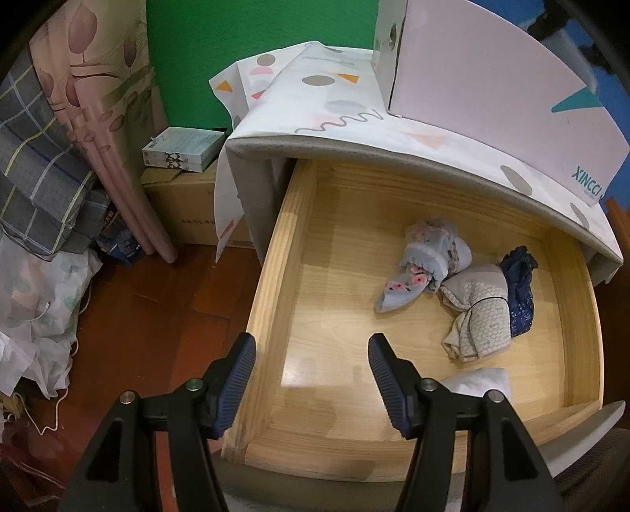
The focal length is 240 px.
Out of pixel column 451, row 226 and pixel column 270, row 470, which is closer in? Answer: Pixel column 270, row 470 is nearer the lens.
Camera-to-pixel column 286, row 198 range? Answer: Its depth is about 18.7 cm.
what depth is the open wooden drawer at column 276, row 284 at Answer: Its depth is about 15.1 cm.
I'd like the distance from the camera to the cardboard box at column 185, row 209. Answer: The camera is 48.8 cm from the cardboard box at column 185, row 209.
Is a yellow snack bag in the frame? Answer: no
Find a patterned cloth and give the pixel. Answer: column 315, row 99
